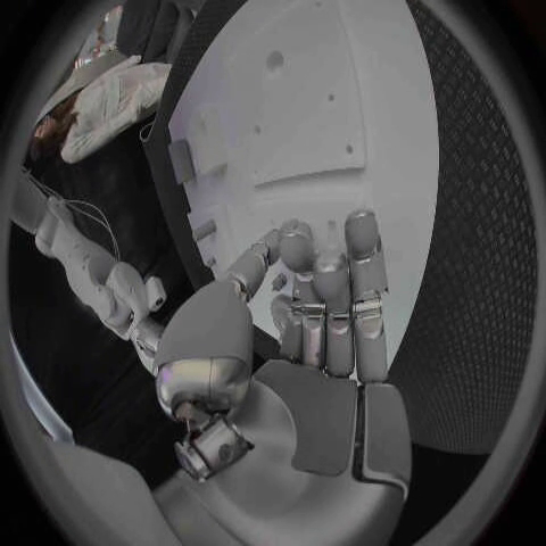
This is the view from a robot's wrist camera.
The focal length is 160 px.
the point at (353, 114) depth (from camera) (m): 0.069
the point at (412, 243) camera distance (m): 0.084
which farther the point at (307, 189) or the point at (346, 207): point at (307, 189)
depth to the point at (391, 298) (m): 0.112
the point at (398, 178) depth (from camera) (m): 0.073
